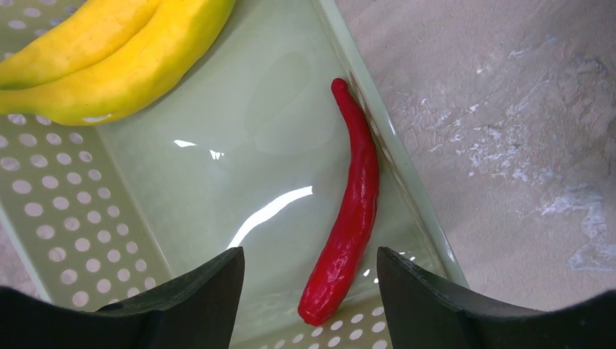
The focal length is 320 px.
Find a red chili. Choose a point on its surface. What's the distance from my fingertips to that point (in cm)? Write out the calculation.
Where the fingertips would meet: pixel (308, 256), depth ≈ 14.6 cm
Red chili: pixel (336, 267), depth ≈ 19.2 cm
Ahead = object depth - fingertip depth = 19.2 - 14.6 = 4.6 cm
Right of the fingertips ≈ 1.6 cm
Down from the fingertips ≈ 1.8 cm
Straight-line distance = sqrt(ahead^2 + right^2 + down^2) = sqrt(4.6^2 + 1.6^2 + 1.8^2) = 5.2 cm
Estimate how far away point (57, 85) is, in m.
0.188
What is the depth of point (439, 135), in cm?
19.8
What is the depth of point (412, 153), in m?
0.203
